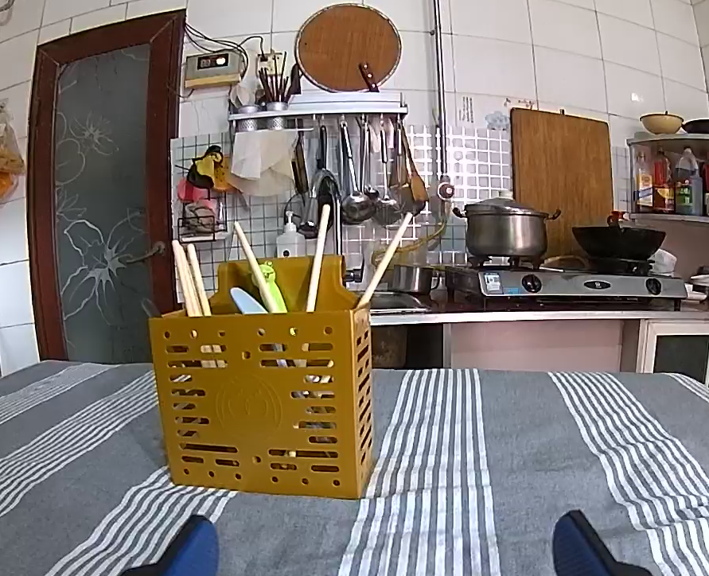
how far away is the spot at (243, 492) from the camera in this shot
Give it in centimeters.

31.8 cm.

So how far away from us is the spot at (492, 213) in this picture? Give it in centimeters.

135.6 cm.

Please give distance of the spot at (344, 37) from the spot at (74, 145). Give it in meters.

1.075 m.

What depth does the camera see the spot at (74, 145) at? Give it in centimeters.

162.2 cm.

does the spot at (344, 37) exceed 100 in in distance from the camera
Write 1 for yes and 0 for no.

0

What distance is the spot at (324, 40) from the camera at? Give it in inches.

63.9 in.

